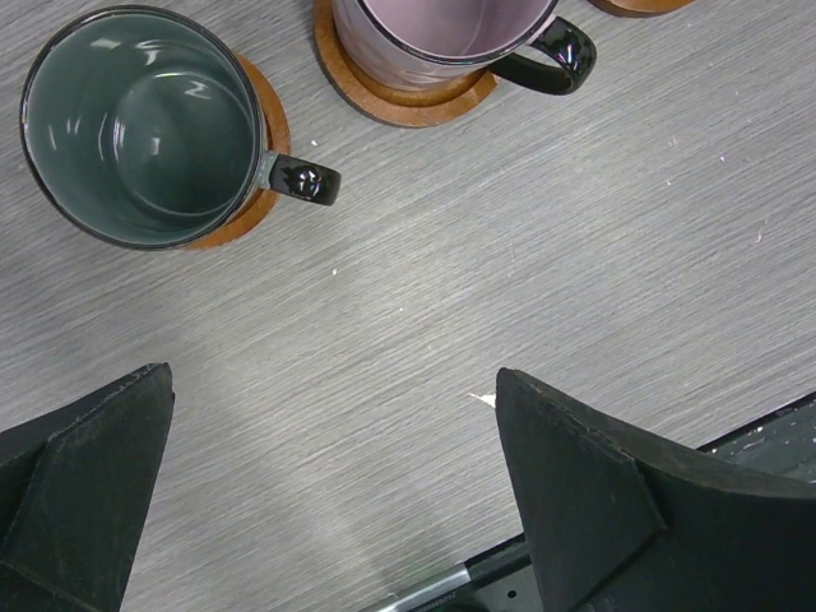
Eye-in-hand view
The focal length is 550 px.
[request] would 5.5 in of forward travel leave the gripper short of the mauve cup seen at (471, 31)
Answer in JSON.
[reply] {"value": true}
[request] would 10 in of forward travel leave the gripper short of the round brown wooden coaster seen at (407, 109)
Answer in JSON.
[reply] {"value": false}
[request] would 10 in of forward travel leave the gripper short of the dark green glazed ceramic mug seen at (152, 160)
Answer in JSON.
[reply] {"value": false}
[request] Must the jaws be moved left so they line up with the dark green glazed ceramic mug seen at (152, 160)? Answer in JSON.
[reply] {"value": true}
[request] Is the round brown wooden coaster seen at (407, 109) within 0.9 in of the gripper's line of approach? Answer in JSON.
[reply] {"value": false}
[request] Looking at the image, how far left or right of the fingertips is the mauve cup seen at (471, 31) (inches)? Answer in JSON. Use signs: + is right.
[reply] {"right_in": 2.7}
